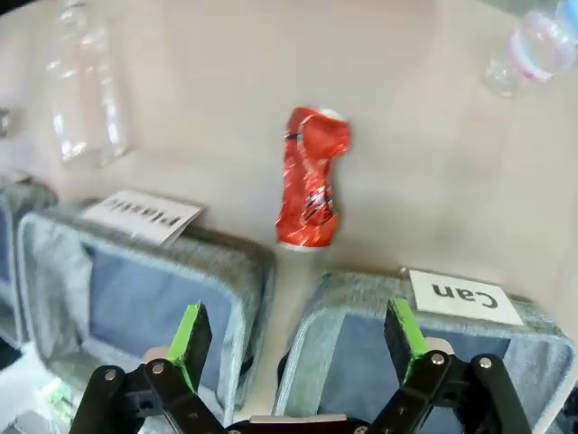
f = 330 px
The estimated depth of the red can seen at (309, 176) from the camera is 28.3 centimetres.
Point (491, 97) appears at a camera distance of 27.5 centimetres.
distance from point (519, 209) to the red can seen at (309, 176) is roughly 22.7 centimetres
